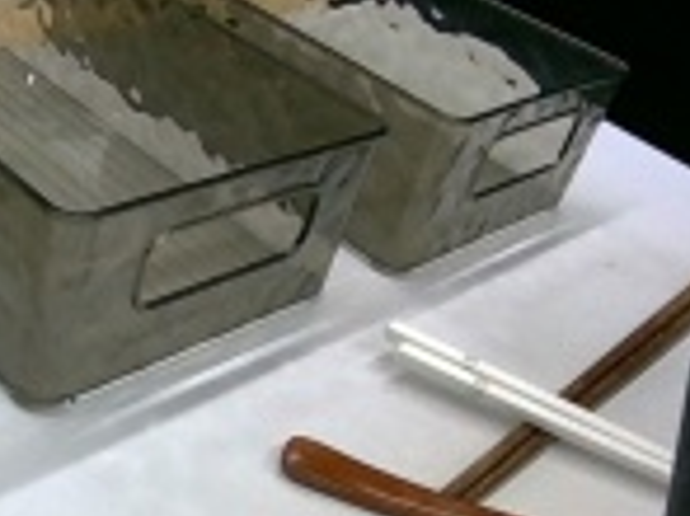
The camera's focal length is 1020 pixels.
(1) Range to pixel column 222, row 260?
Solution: Pixel column 222, row 260 sits about 413 millimeters away.
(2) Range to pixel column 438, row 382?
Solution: Pixel column 438, row 382 sits about 400 millimeters away.
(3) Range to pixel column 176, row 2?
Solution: Pixel column 176, row 2 sits about 442 millimeters away.
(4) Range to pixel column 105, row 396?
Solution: Pixel column 105, row 396 sits about 330 millimeters away.
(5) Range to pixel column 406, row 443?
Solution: Pixel column 406, row 443 sits about 361 millimeters away.
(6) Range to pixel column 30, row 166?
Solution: Pixel column 30, row 166 sits about 432 millimeters away.
